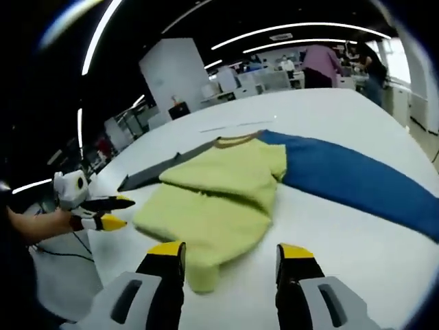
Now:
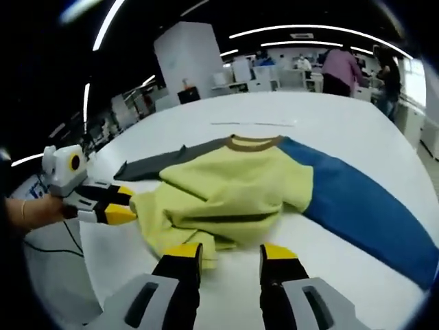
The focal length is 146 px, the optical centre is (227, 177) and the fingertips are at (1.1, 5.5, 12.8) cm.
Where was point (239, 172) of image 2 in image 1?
[227, 163]
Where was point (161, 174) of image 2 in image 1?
[160, 177]
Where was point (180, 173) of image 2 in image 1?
[177, 174]
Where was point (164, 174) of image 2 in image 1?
[163, 176]
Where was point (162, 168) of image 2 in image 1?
[160, 173]
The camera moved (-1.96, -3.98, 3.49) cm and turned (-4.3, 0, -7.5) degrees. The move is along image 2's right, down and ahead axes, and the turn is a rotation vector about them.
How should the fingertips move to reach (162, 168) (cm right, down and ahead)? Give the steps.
Same point in image 1: (160, 173)
Lens distortion: small
Corrected for the turn = (160, 173) rotated by (4.3, 0, 7.5) degrees = (161, 153)
Disparity in y = 153 - 168 = -15 px
Pixels from centre = 153 - 177 = -24 px
Depth = (focal length * move down - pixels from centre * move ahead) / disparity = (146 * (-3.98) - (-24) * 3.49) / (-15) = (-581.08 - (-83.76)) / (-15) = -497.32 / (-15) = 33.2 cm
Right of the camera ~ -16.0 cm
Down from the camera ~ -2.0 cm
Offset = (right, down, depth) - fingertips = (-16.0, -2.0, 33.2) - (1.1, 5.5, 12.8) = (-17.1, -7.5, 20.4) cm
Between the fingers? no
